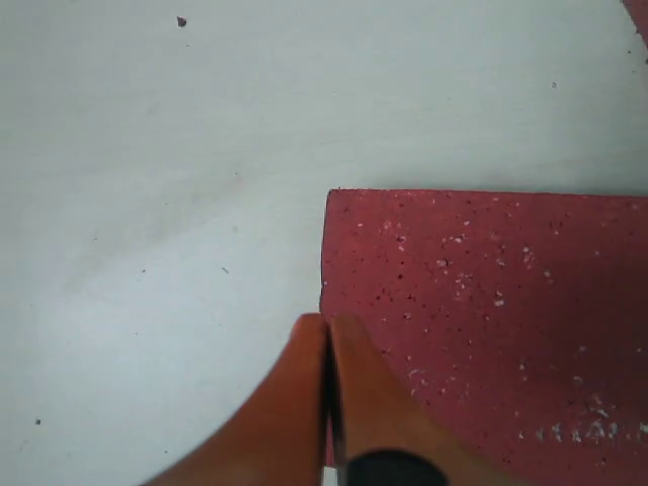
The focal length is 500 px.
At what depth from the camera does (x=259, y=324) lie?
0.27m

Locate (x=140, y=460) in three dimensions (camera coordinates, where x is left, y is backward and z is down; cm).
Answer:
(9.7, -26.7, 12.7)

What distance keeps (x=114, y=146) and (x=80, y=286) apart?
0.264ft

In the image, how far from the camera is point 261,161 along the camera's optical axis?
0.27 meters

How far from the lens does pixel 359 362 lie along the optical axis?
0.299ft

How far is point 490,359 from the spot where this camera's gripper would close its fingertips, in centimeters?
11.3

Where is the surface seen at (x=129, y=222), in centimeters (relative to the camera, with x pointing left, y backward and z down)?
(10.8, -28.0, 0.1)

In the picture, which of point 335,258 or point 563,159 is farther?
point 563,159

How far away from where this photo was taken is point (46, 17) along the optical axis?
0.980ft

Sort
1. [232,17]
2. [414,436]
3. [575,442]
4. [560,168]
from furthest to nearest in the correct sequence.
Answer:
[232,17]
[560,168]
[575,442]
[414,436]

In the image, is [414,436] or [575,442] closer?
[414,436]

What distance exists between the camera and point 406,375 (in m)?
0.21

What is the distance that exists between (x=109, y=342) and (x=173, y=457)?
7.0cm

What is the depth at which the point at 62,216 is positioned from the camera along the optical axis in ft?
0.94

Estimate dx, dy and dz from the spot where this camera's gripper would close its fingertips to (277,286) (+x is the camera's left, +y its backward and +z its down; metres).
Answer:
(0.025, -0.146, 0.003)

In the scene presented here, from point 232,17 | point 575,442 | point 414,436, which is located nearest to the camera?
point 414,436

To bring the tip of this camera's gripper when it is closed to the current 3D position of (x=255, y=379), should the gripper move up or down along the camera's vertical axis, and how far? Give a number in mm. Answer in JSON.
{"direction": "down", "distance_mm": 52}

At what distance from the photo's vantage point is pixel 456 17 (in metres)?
0.27

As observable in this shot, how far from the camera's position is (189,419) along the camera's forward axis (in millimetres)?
265

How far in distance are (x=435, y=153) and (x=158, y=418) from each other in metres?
0.20

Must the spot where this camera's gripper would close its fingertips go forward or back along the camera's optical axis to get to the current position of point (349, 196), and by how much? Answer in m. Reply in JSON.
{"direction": "forward", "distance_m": 0.108}

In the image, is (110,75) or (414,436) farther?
(110,75)

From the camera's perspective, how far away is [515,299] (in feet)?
0.68

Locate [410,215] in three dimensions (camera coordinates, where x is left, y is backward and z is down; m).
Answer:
(-0.039, -0.220, -0.002)

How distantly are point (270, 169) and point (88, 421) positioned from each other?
168mm

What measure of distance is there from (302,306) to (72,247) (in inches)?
5.30

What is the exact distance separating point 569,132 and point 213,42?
0.20m
